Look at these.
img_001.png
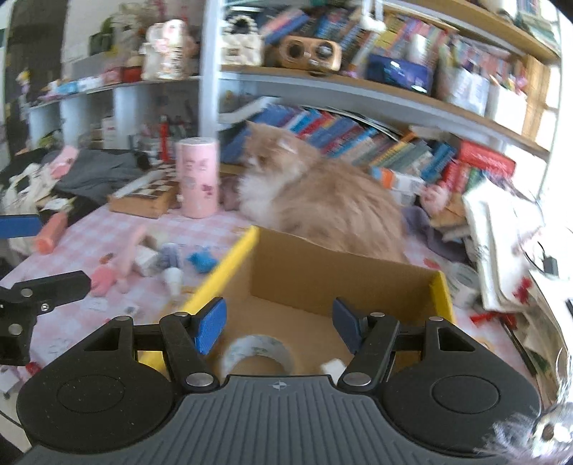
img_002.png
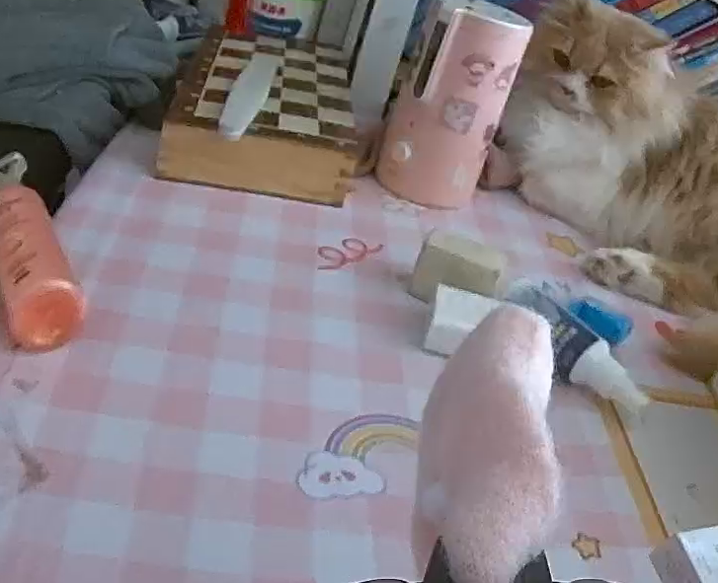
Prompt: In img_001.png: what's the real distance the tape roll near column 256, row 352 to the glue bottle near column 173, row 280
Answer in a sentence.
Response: That's roughly 6.1 inches.

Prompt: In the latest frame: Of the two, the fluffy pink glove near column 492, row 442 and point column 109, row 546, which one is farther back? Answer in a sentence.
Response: I'd go with point column 109, row 546.

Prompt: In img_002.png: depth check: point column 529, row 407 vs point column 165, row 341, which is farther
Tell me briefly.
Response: Point column 165, row 341, I'd say.

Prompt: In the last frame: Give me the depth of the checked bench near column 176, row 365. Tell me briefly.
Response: About 14.7 inches.

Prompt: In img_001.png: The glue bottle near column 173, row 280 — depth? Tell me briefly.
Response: Roughly 14.0 inches.

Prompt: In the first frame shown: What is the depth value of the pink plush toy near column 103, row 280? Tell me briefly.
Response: About 13.9 inches from the camera.

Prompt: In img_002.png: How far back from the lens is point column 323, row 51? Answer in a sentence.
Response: I'd say 28.9 inches.

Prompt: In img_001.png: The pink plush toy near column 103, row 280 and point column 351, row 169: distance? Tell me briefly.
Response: ~19.4 inches

